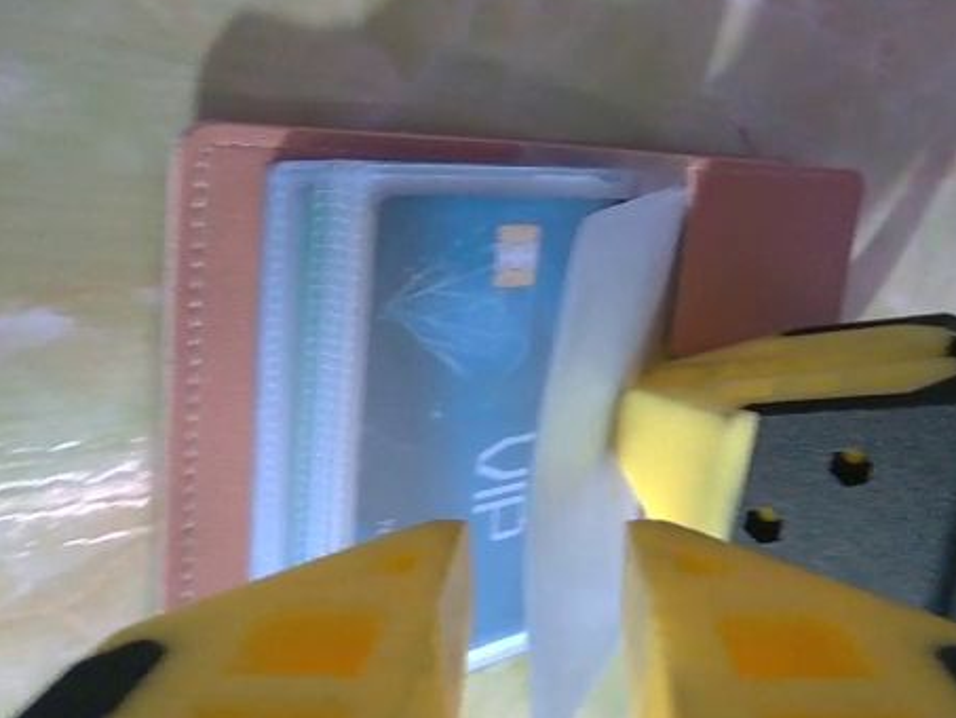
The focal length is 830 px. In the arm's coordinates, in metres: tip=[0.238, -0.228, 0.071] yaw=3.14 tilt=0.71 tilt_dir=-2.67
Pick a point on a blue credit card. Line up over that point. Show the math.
Blue credit card: pixel (442, 334)
Where the gripper would land: (369, 389)
Gap right in the picture: about 0.013 m
Gap up in the picture: about 0.007 m
Picture right, in the arm's axes = (cos(yaw), sin(yaw)) = (cos(3.14), sin(3.14)) = (-1.000, 0.002)
Picture up, in the arm's axes = (-sin(yaw), cos(yaw)) = (-0.002, -1.000)
Move = gap right * picture right + gap up * picture up = 0.013 * (-1.000, 0.002) + 0.007 * (-0.002, -1.000) = (-0.013, -0.007) m
New position = tip + move = (0.238, -0.228) + (-0.013, -0.007) = (0.225, -0.235) m
Length of the move = sqrt((-0.013)^2 + (-0.007)^2) = 0.015 m
Already lined up (within 0.02 m)? 0.015 < 0.02, so yes
